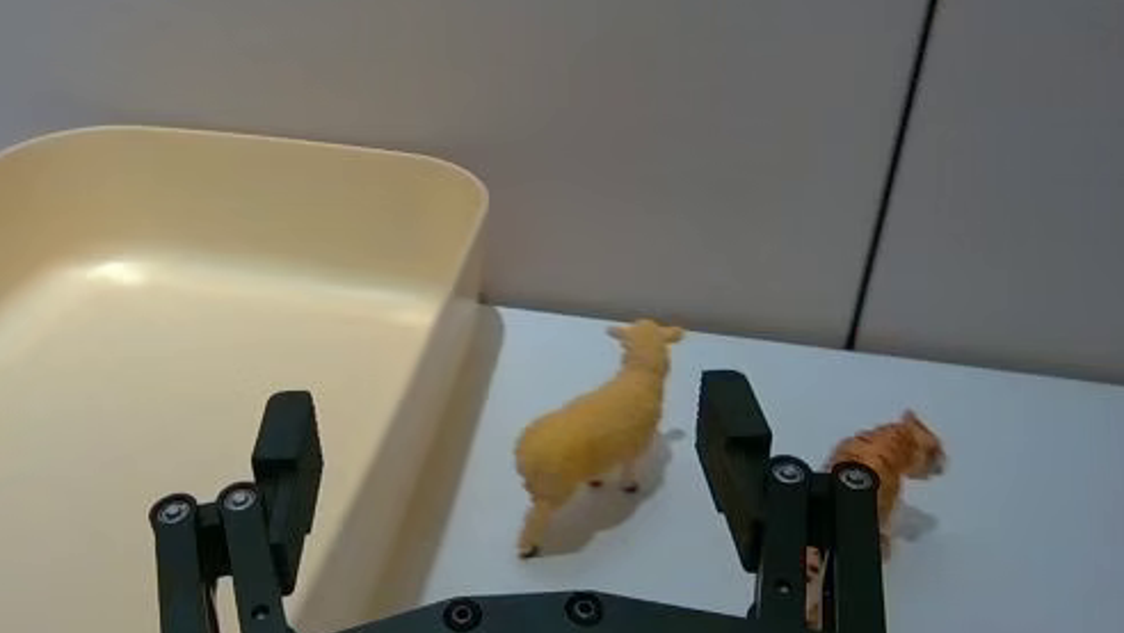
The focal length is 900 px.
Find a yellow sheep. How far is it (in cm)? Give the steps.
Location: (592, 435)
Edges: (522, 528), (671, 355)
Apparent size = √((671 - 522)² + (528 - 355)²) = 228 px
Real size ≈ 8.7 cm
Depth = focal length · real size / apparent size = 900 · 8.7 / 228 = 34.3 cm
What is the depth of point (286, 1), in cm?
43.2
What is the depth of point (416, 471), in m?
0.34
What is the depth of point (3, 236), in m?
0.44
